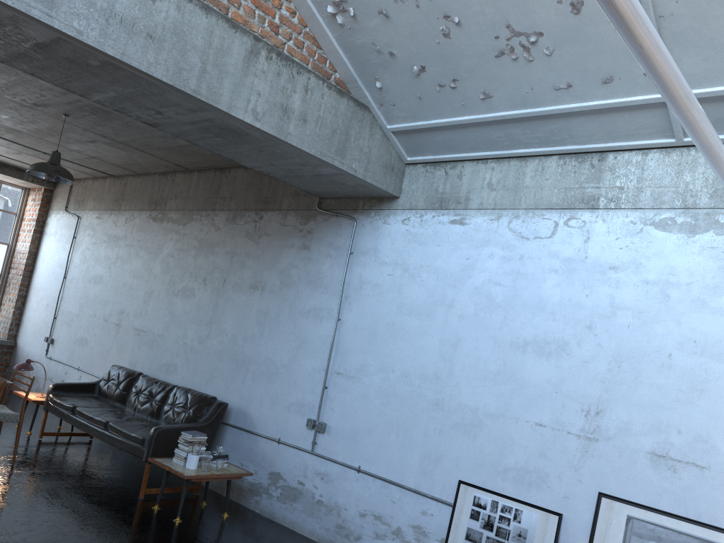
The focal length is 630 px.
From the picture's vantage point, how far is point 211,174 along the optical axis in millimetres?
8473

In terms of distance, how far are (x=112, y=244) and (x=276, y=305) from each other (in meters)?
4.10

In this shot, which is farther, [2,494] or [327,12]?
[2,494]

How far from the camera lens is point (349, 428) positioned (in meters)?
6.04

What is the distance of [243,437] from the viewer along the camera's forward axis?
6.98 metres

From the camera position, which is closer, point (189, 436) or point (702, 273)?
point (702, 273)

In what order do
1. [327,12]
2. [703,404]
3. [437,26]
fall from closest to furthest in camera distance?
[703,404]
[437,26]
[327,12]

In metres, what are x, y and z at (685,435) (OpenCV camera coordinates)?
(2.16, 1.10, 4.19)

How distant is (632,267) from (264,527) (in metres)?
4.18

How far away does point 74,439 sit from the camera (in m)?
8.33

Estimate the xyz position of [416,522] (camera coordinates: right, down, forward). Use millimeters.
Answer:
(463, 2145, 5366)

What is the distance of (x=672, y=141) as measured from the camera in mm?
4576

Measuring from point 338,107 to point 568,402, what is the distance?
3106mm

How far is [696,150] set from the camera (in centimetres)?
452

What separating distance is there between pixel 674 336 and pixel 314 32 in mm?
3714

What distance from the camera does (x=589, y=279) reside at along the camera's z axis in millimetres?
4833

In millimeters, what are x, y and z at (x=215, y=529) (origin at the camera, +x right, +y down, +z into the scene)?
(-1359, 2398, 5835)

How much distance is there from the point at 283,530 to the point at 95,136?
5338 millimetres

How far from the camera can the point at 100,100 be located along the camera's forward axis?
4925 mm

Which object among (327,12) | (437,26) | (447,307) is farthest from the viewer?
(447,307)

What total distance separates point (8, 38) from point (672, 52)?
426cm

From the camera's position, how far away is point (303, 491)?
625cm

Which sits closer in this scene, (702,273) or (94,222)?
(702,273)
